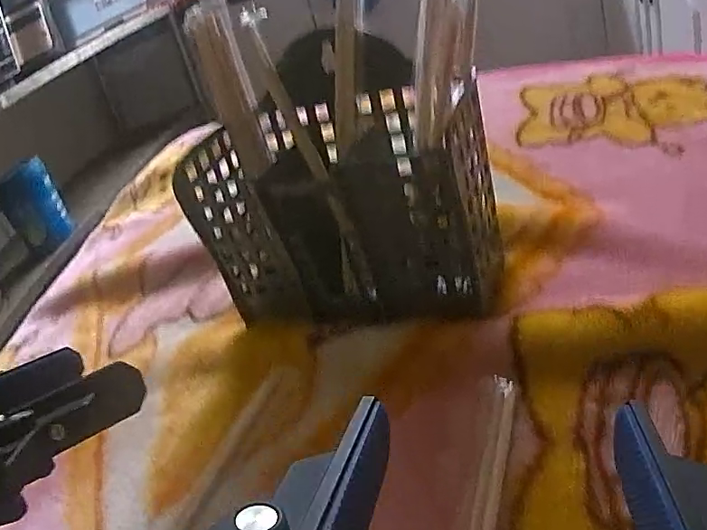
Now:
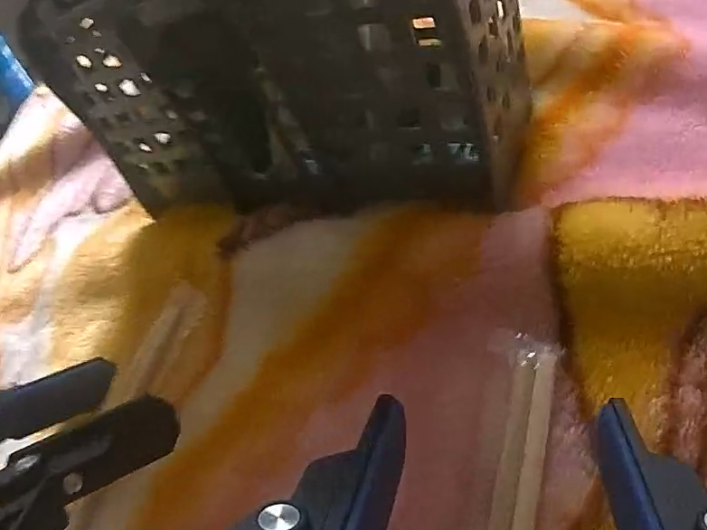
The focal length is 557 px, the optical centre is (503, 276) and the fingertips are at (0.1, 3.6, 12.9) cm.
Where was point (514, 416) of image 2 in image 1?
[493, 419]
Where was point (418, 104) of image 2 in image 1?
[438, 256]
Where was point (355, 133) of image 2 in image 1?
[400, 271]
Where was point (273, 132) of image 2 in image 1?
[348, 270]
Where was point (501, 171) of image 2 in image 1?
[485, 298]
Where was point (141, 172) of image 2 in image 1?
[244, 292]
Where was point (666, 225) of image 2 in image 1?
[576, 320]
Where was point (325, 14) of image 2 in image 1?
[391, 205]
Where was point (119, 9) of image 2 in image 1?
[259, 183]
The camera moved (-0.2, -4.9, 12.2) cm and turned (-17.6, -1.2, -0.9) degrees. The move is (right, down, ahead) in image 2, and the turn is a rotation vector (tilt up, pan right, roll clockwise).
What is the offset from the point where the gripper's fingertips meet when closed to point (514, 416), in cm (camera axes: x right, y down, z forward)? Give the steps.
In image 1: (493, 419)
Lens distortion: small
With the camera's turn undone = (493, 419) rotated by (17.6, 1.2, 0.9) degrees = (504, 245)
Disparity in y = 245 - 416 = -171 px
Pixels from centre = 245 - 276 = -31 px
Depth = (focal length * move down - pixels from centre * move ahead) / disparity = (557 * (-4.9) - (-31) * 12.2) / (-171) = (-2729.3 - (-378.2)) / (-171) = -2351.1 / (-171) = 13.7 cm
Right of the camera = (x - centre x) * depth / focal length = (514 - 503) * 13.7 / 557 = 0.3 cm
Down from the camera = (y - centre y) * depth / focal length = (416 - 276) * 13.7 / 557 = 3.4 cm
From the fingertips = (right, down, depth) - fingertips = (0.3, 3.4, 13.7) - (0.1, 3.6, 12.9) = (0.2, -0.2, 0.8) cm
Between the fingers? maybe
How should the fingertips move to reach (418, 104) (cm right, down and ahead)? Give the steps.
In image 1: (438, 256)
Lens distortion: too large to triangulate
Depth: about 15.0 cm
Right of the camera: about -2.4 cm
Down from the camera: about -4.8 cm
From the fingertips = (right, down, depth) - fingertips = (-2.4, -4.8, 15.0) - (0.1, 3.6, 12.9) = (-2.5, -8.4, 2.1) cm
Between the fingers? no
